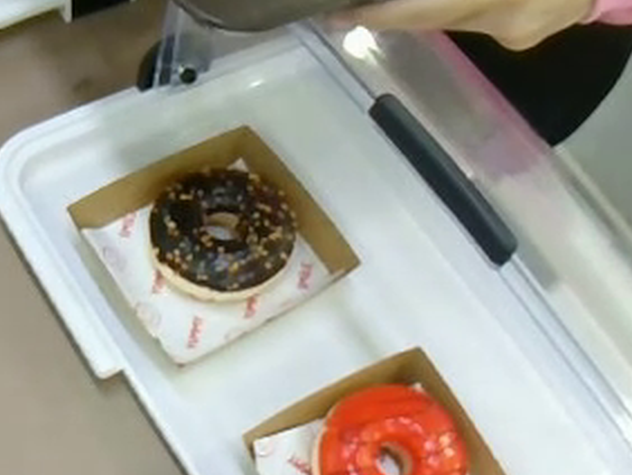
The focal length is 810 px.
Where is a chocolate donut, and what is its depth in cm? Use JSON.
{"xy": [220, 225], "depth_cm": 50.9}
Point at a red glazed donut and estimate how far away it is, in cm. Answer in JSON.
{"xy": [384, 420], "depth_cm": 45.7}
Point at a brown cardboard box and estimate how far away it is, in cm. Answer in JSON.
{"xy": [409, 368], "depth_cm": 48.7}
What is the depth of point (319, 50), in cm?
61.1
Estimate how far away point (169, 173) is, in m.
0.527
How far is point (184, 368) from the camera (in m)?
0.489
